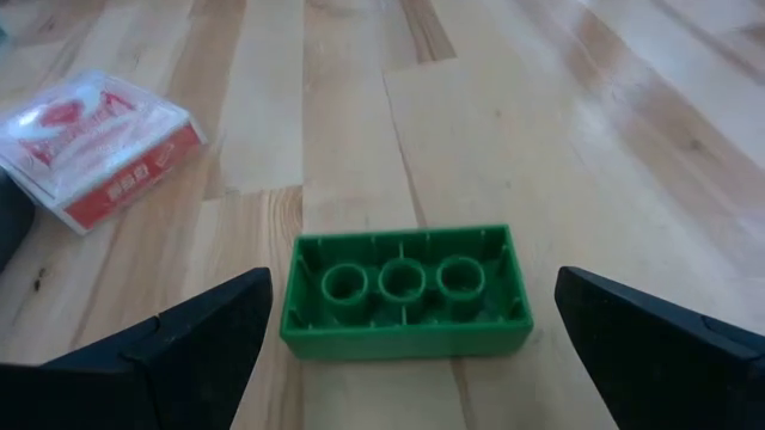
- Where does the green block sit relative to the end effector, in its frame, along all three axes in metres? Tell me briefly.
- Approximately 0.005 meters left, 0.003 meters down and 0.001 meters forward.
